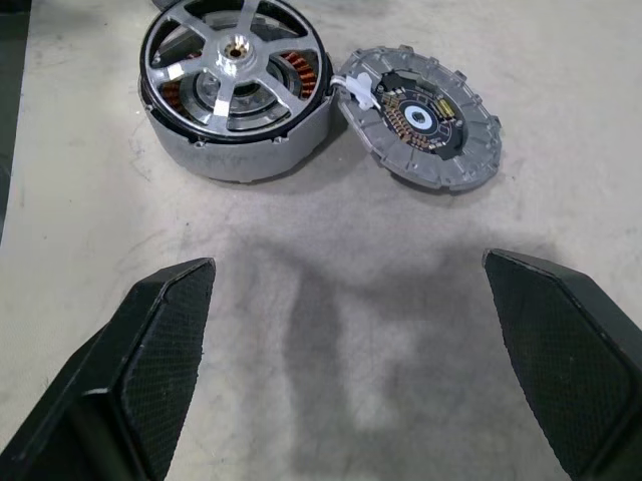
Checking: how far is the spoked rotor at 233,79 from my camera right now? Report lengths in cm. 17.8 cm
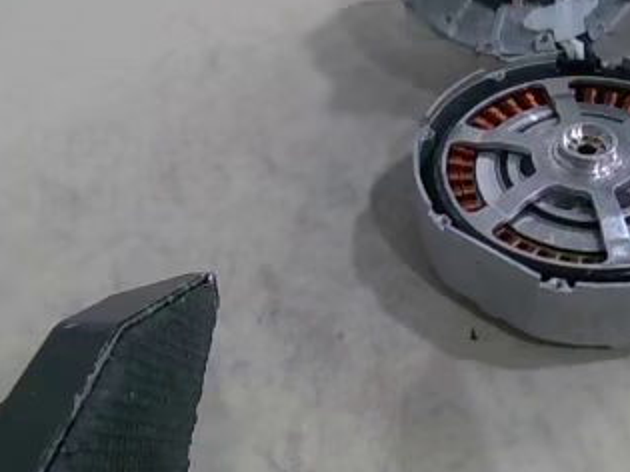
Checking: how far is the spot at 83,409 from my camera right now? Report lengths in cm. 7.0 cm
